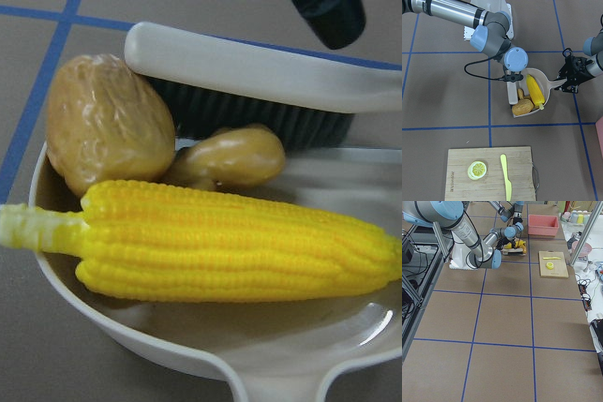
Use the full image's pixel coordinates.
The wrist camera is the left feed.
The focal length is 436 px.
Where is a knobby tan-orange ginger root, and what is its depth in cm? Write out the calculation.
Position in the image: (228, 158)
Opposite edges: (219, 131), (225, 186)
Span in the image = √((225 − 219)² + (186 − 131)²) = 55 px
Real span ≈ 3.0 cm
Depth = focal length × real span ÷ span in the image = 436 × 3.0 ÷ 55 = 23.8 cm
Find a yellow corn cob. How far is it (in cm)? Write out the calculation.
Position in the image: (228, 243)
Opposite edges: (205, 301), (214, 193)
Span in the image = √((214 − 205)² + (301 − 193)²) = 108 px
Real span ≈ 4.9 cm
Depth = focal length × real span ÷ span in the image = 436 × 4.9 ÷ 108 = 19.8 cm
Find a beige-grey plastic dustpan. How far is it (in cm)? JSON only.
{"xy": [397, 281], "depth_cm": 24.9}
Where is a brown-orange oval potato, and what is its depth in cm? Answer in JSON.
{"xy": [106, 123], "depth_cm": 18.5}
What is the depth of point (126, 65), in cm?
19.9
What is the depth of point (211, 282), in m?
0.187
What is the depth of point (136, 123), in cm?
19.2
